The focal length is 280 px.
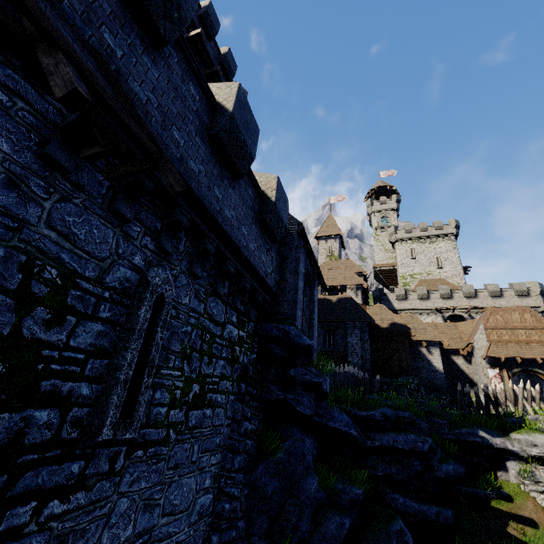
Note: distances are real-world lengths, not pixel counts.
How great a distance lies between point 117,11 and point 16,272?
12.7 feet

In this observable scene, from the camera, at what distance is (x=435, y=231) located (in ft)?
167

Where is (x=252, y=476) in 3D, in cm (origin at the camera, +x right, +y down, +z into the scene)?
(-53, 553, 748)

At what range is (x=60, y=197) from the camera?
3431 mm

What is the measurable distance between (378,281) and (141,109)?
58.5m

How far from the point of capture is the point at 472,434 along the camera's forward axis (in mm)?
14457

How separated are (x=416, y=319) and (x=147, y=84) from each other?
2984 centimetres

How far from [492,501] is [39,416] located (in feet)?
62.9

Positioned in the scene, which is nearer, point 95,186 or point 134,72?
point 95,186

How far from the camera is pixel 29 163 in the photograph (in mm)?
3144

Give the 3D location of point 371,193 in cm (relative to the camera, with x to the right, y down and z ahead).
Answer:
(2383, -1887, 6610)

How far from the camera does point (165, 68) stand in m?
4.87

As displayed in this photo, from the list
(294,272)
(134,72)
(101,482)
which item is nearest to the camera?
(101,482)

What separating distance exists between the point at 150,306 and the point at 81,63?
3.19 metres

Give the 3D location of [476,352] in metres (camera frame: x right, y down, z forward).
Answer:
(17.91, 7.01, 24.10)

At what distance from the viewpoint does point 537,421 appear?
16.1 m

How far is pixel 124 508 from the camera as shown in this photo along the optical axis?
4.00 meters

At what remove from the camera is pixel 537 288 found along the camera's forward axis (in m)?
36.9

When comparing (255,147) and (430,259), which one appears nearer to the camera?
(255,147)

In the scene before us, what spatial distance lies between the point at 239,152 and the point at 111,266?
13.5ft

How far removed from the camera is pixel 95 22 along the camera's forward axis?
3605 millimetres

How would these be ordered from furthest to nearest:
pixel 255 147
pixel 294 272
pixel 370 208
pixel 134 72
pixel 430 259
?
pixel 370 208, pixel 430 259, pixel 294 272, pixel 255 147, pixel 134 72

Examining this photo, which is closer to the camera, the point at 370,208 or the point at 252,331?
the point at 252,331
